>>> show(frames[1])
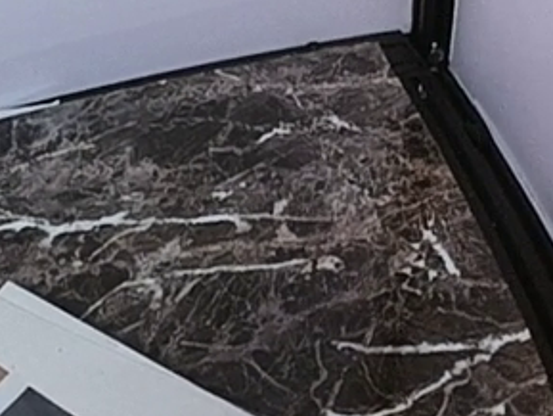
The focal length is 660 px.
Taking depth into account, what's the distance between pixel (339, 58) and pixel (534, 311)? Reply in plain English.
Roughly 0.26 m in a straight line.
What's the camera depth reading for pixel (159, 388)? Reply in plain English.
Somewhere near 0.35 m.
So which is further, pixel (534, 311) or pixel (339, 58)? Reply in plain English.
pixel (339, 58)
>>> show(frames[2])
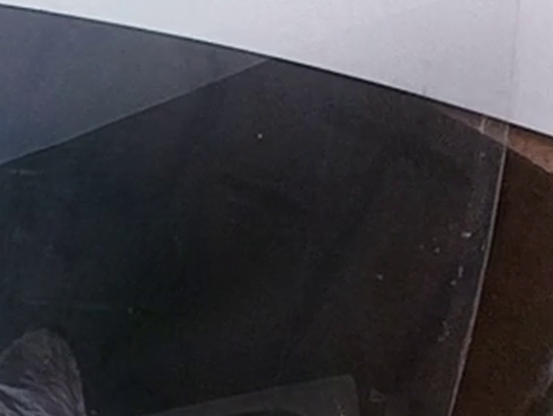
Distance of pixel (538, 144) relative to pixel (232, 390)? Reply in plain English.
It's about 0.07 m.
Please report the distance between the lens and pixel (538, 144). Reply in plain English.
It's 0.11 m away.
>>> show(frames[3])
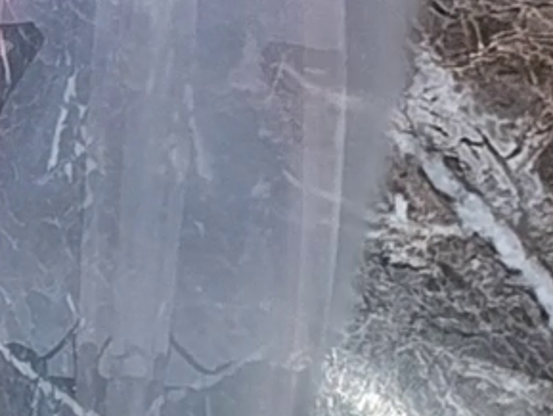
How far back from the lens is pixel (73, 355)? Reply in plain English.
Close to 0.23 m.
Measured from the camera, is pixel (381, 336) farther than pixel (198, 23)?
No.
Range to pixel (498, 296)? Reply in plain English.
It's about 0.12 m away.
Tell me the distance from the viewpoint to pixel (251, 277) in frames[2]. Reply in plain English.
Its depth is about 0.11 m.
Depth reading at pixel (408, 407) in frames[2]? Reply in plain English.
Depth: 0.11 m.
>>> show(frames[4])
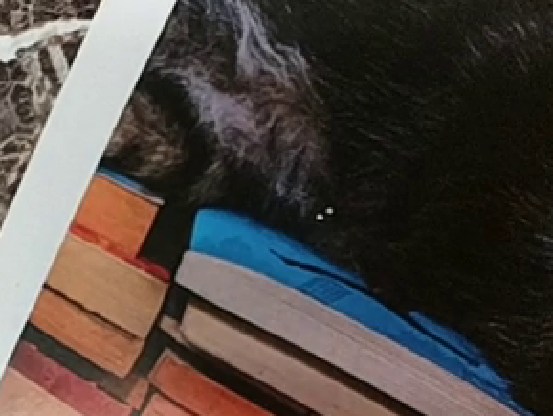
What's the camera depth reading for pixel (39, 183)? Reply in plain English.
I'd estimate 0.14 m.
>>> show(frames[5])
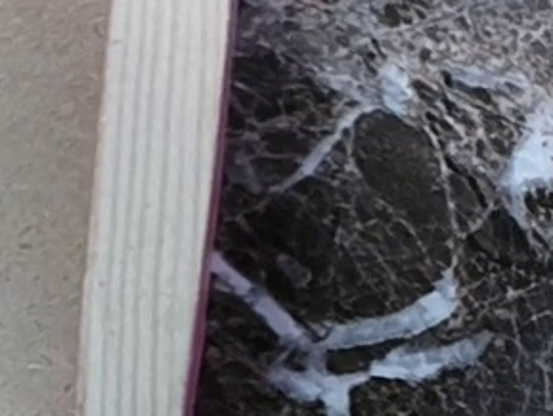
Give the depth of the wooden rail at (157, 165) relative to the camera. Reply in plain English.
The depth is 0.09 m.
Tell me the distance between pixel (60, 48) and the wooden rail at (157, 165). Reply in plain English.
Close to 0.02 m.
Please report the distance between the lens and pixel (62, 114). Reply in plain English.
Approximately 0.09 m.
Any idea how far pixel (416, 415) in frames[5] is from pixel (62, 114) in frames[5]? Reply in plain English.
About 0.07 m.
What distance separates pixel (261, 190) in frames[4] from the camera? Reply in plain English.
It's about 0.13 m away.
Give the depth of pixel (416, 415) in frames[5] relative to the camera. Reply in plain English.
Depth: 0.10 m.
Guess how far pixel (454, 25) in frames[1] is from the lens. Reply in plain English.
Looks like 0.56 m.
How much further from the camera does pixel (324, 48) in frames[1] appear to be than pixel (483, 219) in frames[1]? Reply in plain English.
Pixel (324, 48) in frames[1] sits 0.12 m further back.
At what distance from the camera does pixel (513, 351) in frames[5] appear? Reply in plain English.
I'd estimate 0.10 m.
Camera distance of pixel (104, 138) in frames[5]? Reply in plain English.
The camera is 0.09 m from pixel (104, 138) in frames[5].
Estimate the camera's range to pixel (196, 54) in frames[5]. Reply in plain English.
Pixel (196, 54) in frames[5] sits about 0.09 m away.
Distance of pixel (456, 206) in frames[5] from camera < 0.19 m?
Yes.
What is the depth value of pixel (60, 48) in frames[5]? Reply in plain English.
About 0.09 m from the camera.
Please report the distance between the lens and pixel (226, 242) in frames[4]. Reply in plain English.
Estimated at 0.13 m.
